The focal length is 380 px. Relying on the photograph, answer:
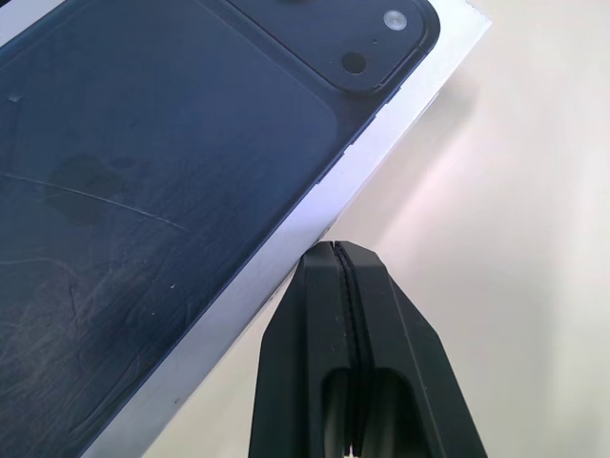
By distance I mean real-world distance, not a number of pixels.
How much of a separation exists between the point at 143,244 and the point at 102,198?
1.5cm

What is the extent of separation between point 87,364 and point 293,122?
72 mm

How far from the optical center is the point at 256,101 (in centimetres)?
9.6

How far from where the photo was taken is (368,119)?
98mm

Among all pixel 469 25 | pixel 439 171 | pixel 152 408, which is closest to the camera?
pixel 152 408

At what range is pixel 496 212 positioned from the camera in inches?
5.61

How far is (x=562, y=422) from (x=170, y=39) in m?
0.171

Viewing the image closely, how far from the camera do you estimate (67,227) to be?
0.085 m

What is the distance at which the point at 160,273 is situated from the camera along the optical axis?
0.085m

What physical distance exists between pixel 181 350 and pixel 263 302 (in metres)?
0.020

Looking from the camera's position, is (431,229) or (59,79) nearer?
(59,79)

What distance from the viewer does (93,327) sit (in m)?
0.080

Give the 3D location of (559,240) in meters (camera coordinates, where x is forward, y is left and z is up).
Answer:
(0.142, -0.099, -0.005)

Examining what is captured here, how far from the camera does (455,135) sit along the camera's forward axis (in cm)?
14.8

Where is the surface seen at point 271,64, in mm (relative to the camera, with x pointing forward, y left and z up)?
(99, 8, 43)

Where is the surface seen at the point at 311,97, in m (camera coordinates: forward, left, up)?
(0.098, -0.003, 0.034)

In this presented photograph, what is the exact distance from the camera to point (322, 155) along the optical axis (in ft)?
0.312

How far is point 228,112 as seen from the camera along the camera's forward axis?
95 mm

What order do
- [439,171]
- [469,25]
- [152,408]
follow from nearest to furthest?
[152,408]
[469,25]
[439,171]

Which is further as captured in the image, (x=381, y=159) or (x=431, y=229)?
(x=431, y=229)

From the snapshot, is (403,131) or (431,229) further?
(431,229)

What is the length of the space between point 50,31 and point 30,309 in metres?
0.068
